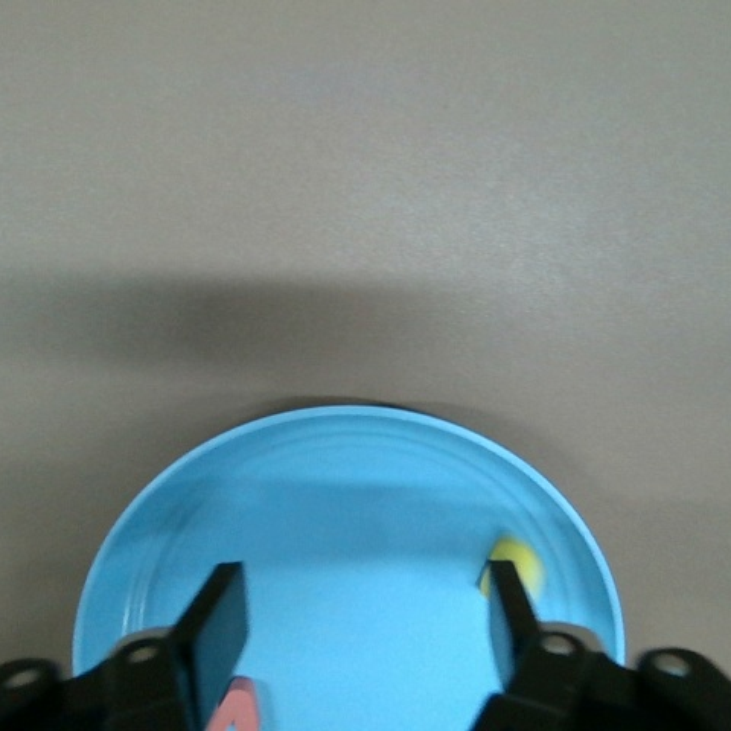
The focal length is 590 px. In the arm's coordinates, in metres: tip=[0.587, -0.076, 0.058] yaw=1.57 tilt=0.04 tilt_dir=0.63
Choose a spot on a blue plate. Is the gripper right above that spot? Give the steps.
Blue plate: pixel (363, 517)
Where the gripper would land: (371, 505)
Offset right in the picture ≈ -0.003 m
Offset up in the picture ≈ -0.004 m
Picture right, in the arm's axes = (cos(yaw), sin(yaw)) = (cos(1.57), sin(1.57)) = (0.001, 1.000)
Picture up, in the arm's axes = (-sin(yaw), cos(yaw)) = (-1.000, 0.001)
Move = offset right × picture right + offset up × picture up = -0.003 × (0.001, 1.000) + (-0.004) × (-1.000, 0.001) = (0.004, -0.003) m
Target = tip + move = (0.587, -0.076) + (0.004, -0.003) = (0.591, -0.079) m
Length of the move = √(0.004² + (-0.003)²) = 0.005 m
Lined up (within 0.02 m)? 0.005 < 0.02, so yes
